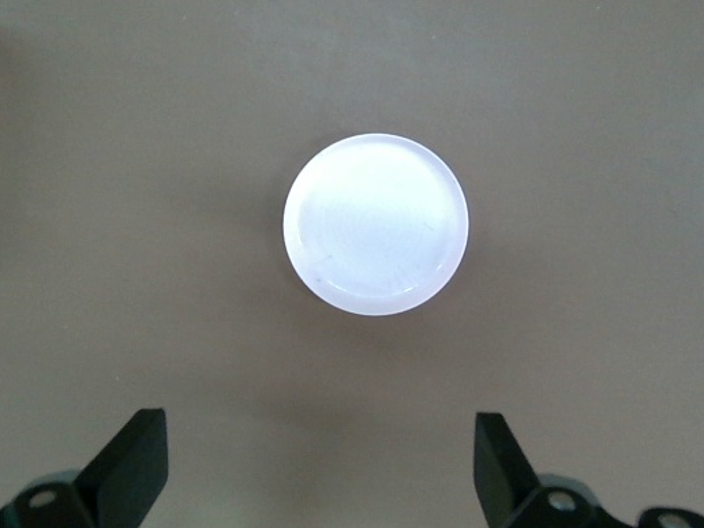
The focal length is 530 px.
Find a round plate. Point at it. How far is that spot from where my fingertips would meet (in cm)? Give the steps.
Where the fingertips would meet: at (326, 425), depth ≈ 16.4 cm
Round plate: at (377, 220), depth ≈ 54.2 cm
Ahead = object depth - fingertip depth = 54.2 - 16.4 = 37.8 cm
Right of the fingertips ≈ 2.8 cm
Down from the fingertips ≈ -7.2 cm
Total distance = sqrt(ahead^2 + right^2 + down^2) = sqrt(37.8^2 + 2.8^2 + (-7.2)^2) = 38.6 cm
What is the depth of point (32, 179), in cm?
53.9
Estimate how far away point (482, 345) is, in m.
0.574
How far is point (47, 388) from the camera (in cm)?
58.3
